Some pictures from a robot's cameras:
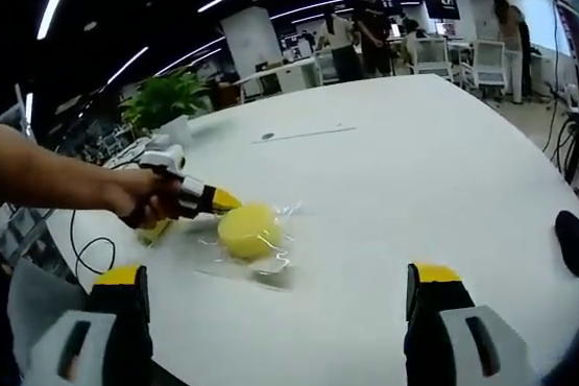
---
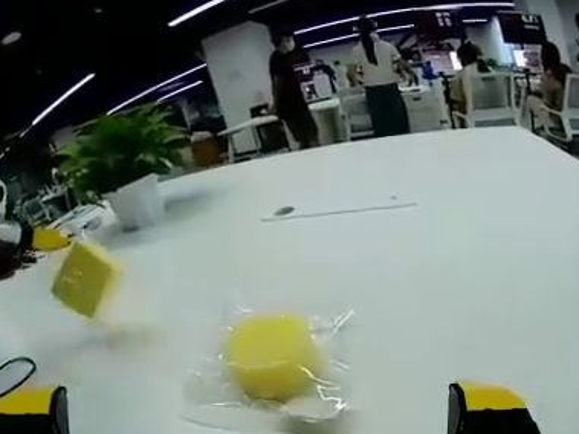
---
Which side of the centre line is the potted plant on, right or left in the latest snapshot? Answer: Left.
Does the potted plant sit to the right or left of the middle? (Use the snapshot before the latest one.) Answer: Left.
